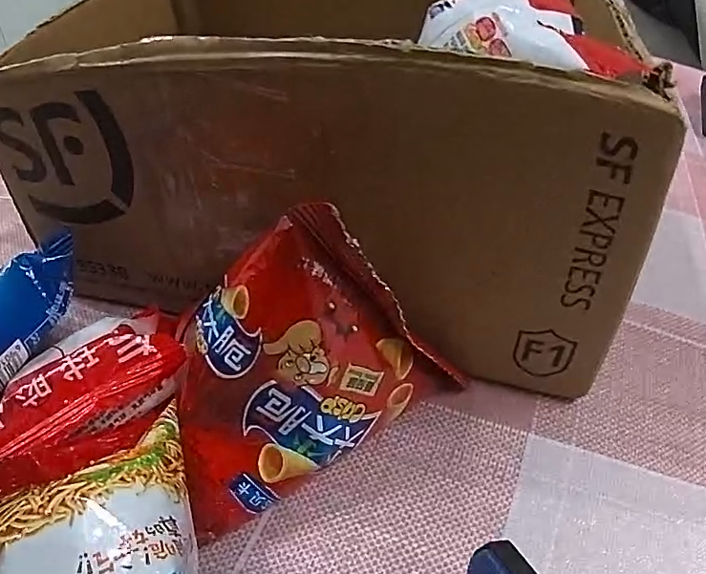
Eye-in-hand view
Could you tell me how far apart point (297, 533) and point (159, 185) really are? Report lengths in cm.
12.0 centimetres.
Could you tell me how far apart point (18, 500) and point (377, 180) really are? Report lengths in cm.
12.5 centimetres.
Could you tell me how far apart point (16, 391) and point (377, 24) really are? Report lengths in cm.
25.6 centimetres.
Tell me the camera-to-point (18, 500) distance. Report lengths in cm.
11.4 centimetres.
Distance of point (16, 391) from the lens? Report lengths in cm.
14.3 centimetres.
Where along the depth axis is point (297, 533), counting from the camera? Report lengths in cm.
16.7 centimetres.
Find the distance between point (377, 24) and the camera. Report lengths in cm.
29.8 centimetres.
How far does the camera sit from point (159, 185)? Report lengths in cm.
18.5 centimetres.
